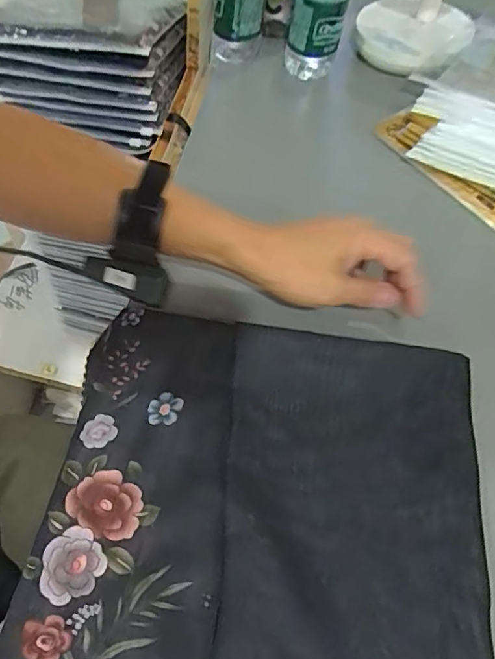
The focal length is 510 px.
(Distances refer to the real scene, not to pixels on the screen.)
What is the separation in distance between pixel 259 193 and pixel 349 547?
525 mm

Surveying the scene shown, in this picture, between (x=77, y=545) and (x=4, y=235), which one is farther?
(x=4, y=235)

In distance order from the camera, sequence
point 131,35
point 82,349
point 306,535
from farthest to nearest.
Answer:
point 82,349 → point 131,35 → point 306,535

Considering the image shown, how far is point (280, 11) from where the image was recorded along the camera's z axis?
710 millimetres

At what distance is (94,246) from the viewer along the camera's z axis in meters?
0.42

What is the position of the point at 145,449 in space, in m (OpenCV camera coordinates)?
(-0.079, 0.094, 0.381)

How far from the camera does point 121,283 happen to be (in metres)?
0.42

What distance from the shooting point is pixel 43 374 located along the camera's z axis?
821mm

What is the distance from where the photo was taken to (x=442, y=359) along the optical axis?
43.2 cm

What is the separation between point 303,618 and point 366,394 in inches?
7.03

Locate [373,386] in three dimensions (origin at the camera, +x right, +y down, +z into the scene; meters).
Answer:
(0.097, 0.049, 0.427)

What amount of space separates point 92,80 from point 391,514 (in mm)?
497

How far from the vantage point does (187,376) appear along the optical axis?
1.397ft

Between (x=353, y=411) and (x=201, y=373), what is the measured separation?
0.12m

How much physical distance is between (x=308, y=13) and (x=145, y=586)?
60.5cm

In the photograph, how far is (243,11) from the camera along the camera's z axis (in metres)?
0.66

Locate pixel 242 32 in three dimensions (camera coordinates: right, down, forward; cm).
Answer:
(-1.4, -34.0, 68.3)

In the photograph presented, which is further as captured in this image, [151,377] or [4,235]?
[4,235]

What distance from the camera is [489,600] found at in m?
0.34

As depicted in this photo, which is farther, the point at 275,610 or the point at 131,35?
the point at 131,35

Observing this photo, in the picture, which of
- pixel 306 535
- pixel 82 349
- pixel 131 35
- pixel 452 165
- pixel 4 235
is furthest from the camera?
pixel 4 235

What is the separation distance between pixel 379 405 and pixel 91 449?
227mm

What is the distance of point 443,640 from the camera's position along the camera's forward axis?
0.32 metres
